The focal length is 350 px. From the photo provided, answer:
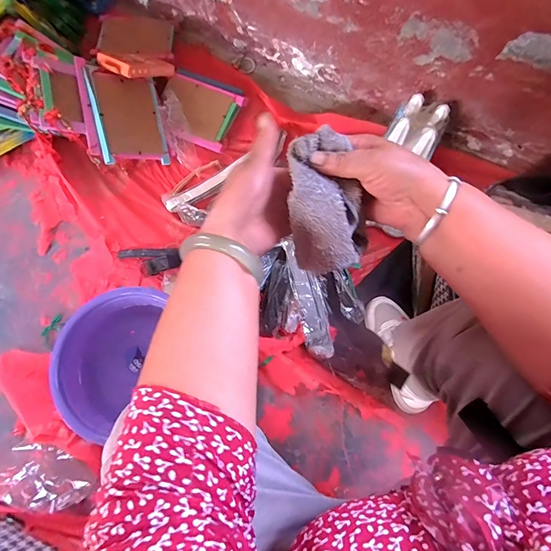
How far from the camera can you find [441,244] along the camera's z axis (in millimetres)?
301

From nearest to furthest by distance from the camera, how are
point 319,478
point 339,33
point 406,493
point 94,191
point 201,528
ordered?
point 201,528 < point 406,493 < point 319,478 < point 339,33 < point 94,191

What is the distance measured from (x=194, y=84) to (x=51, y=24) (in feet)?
1.45

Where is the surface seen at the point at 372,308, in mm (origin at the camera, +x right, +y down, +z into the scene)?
(214, 73, 773)

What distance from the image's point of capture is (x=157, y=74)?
0.90 metres

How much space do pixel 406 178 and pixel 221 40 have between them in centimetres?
95.8

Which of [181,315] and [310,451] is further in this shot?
[310,451]

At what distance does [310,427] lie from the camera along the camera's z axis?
0.74m

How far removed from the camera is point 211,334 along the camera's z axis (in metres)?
0.26

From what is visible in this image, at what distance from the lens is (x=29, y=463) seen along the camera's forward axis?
72.1cm

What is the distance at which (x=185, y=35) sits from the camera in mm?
1041

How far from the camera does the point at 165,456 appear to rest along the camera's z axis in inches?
8.61

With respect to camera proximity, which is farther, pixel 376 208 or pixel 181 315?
pixel 376 208

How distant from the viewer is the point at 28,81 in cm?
80.5

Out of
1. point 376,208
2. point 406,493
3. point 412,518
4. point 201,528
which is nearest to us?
point 201,528

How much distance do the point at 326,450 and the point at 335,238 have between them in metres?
0.59

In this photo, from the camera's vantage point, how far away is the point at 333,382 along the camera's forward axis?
2.481 ft

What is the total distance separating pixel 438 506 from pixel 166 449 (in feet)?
0.62

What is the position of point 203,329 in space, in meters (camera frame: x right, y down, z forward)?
(-0.055, 0.041, 0.268)

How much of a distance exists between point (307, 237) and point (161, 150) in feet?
2.30

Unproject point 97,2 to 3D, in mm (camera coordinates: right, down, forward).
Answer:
(-530, -814, 1047)

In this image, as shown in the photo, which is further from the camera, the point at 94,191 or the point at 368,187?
the point at 94,191

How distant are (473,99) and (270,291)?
2.025ft
